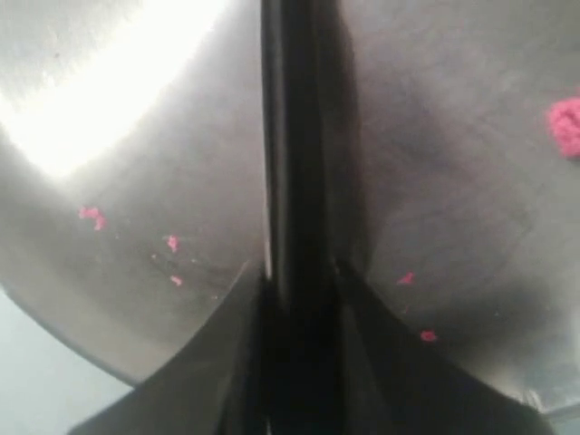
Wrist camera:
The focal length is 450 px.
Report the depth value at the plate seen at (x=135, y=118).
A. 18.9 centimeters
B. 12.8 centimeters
B.
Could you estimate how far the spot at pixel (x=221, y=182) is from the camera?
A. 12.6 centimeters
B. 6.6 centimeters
A.
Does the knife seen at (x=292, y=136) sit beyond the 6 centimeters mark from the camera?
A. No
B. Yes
B.
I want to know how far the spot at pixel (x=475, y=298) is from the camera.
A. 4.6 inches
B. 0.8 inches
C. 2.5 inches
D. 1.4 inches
A.
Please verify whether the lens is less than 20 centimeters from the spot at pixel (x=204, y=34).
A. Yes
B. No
A.
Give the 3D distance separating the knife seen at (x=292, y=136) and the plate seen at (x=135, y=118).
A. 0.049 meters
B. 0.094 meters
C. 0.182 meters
A.
